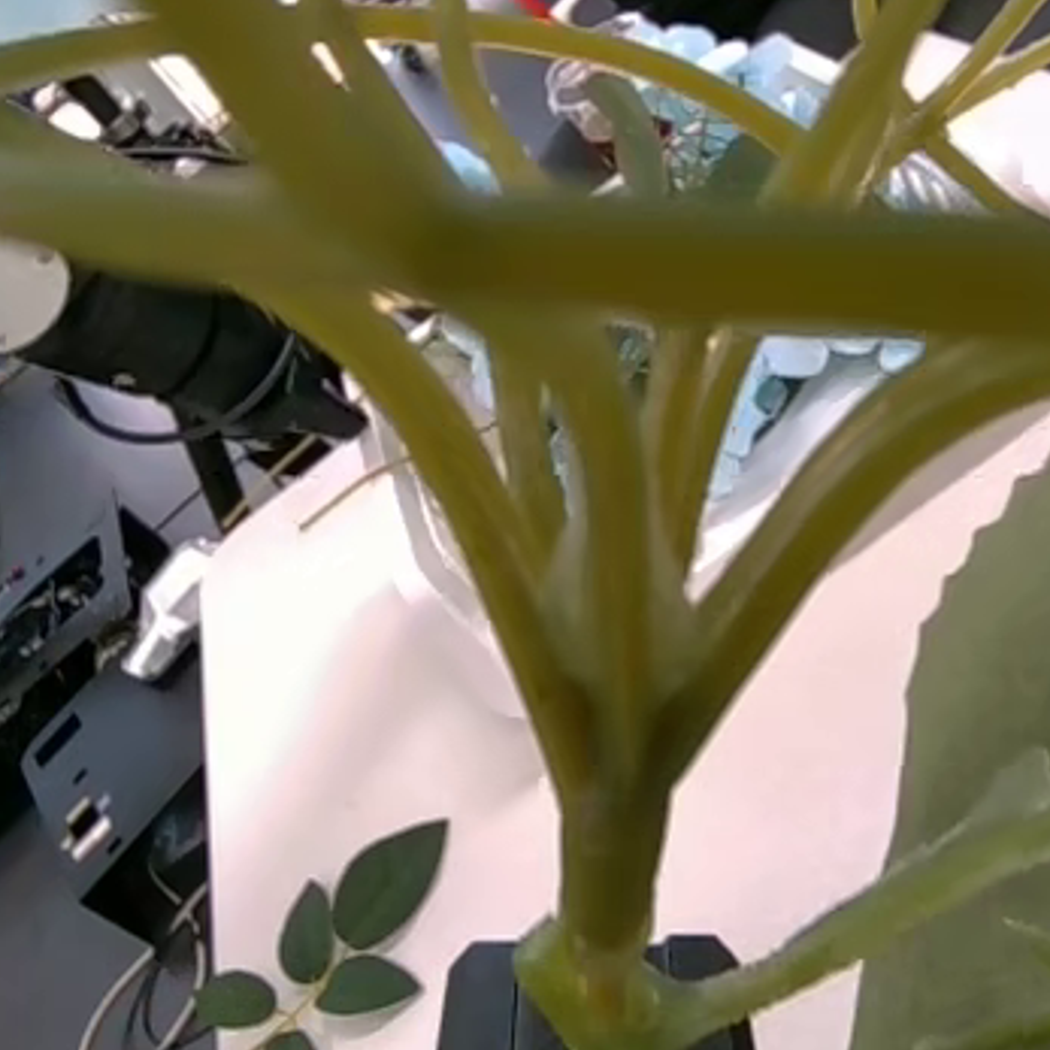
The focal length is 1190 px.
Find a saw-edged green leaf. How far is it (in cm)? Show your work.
Pixel: (382, 885)
Opposite edges: (338, 932), (447, 823)
Apparent size = sqrt((447 - 338)^2 + (932 - 823)^2) = 154 px
True size ≈ 7.6 cm
Distance from the camera = focal length * true size / apparent size = 1190 * 7.6 / 154 = 58.7 cm
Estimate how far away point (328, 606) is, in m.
0.839
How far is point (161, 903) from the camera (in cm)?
189.3
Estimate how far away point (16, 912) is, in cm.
212.2
